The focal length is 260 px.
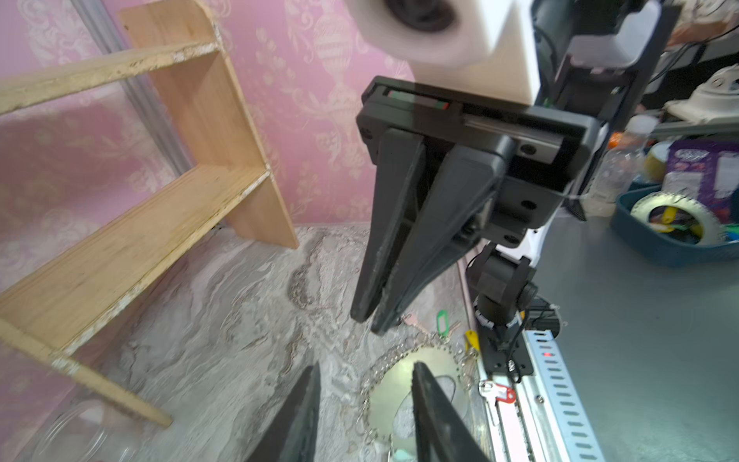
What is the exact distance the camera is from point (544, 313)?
47.0cm

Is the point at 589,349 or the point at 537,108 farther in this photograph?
the point at 589,349

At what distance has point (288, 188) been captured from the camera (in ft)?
2.449

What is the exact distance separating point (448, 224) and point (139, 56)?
44.5 centimetres

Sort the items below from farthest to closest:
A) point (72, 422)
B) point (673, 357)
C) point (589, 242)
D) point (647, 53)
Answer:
1. point (589, 242)
2. point (673, 357)
3. point (72, 422)
4. point (647, 53)

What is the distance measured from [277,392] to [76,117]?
623 millimetres

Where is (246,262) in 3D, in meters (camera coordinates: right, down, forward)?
(-0.310, 0.074, 0.661)

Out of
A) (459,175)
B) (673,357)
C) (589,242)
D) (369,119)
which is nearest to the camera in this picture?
(459,175)

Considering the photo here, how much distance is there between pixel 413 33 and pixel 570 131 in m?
0.072

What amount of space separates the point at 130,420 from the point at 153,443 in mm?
50

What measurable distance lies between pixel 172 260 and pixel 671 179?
3.100ft

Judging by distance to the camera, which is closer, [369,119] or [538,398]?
[369,119]

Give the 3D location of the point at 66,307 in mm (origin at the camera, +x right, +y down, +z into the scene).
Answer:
(-381, 89, 326)

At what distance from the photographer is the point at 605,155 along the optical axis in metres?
0.585

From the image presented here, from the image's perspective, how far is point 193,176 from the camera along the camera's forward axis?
556 millimetres

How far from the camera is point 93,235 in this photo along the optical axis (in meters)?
0.435

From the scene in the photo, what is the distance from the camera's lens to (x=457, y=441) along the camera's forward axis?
62mm

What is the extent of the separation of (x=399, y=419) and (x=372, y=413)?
41 mm

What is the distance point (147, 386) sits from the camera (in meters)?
0.466

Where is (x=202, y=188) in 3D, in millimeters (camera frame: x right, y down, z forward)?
(-328, -78, 510)

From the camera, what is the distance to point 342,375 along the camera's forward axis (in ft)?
1.444

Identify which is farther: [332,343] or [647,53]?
[332,343]

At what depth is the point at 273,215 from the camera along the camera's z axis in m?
0.624
